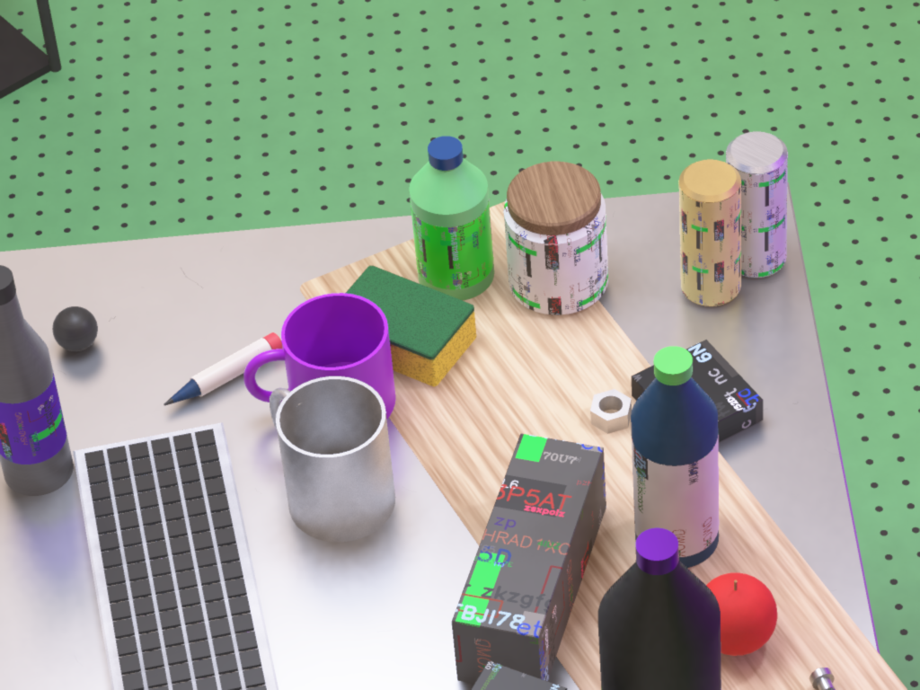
In this image, is the keyboard at pixel (173, 564) over 100 cm away from the camera?

Yes.

What is the true 3D distance from the ball at pixel (75, 329) to the keyboard at pixel (173, 564)?

28 cm.

From where this photo was taken, how far away is the sponge at pixel (419, 323)?

284 cm.

What depth does the camera see the ball at pixel (75, 329) at?

288 cm.

Range to the box at pixel (531, 559)?

261 cm.

